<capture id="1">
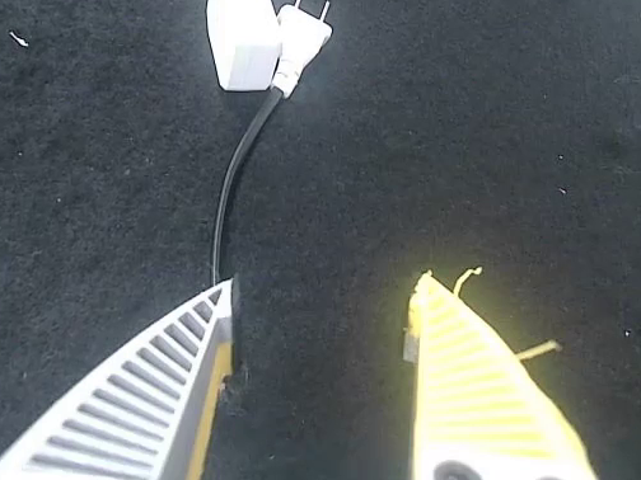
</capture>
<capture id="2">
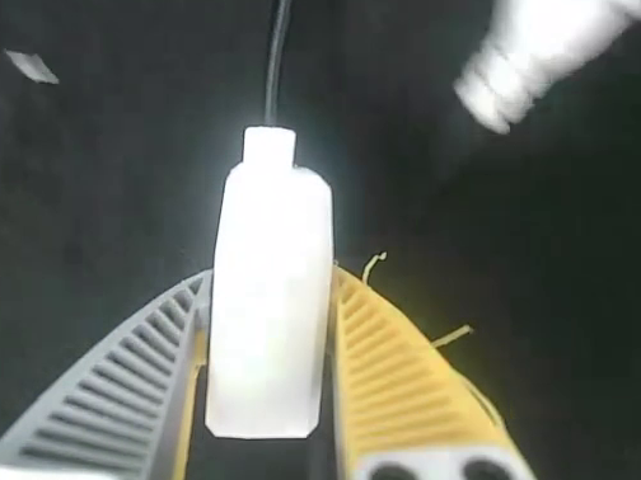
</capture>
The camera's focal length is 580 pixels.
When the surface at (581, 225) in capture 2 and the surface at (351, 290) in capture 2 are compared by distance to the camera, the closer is the surface at (351, 290) in capture 2.
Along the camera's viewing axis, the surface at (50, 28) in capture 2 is 4.2 inches out.
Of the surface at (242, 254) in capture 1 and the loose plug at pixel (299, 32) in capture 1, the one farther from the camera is the loose plug at pixel (299, 32) in capture 1.
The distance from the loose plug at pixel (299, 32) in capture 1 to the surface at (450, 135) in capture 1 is 3.2 inches.
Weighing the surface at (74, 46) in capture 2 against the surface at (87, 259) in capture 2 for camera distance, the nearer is the surface at (74, 46) in capture 2.
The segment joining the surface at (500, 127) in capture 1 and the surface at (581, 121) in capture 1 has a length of 2.0 inches.
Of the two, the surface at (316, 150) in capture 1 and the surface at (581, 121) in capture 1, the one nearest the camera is the surface at (316, 150) in capture 1.
